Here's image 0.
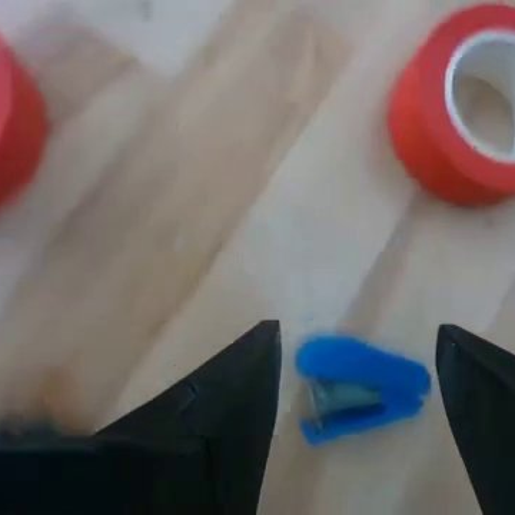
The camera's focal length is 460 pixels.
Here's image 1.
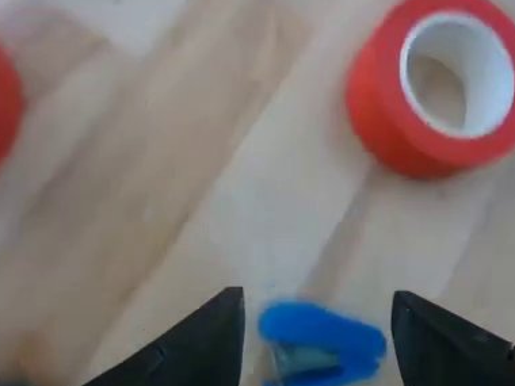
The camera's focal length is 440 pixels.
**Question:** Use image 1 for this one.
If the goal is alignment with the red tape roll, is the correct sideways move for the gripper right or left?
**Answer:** right

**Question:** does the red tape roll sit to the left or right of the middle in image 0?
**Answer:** right

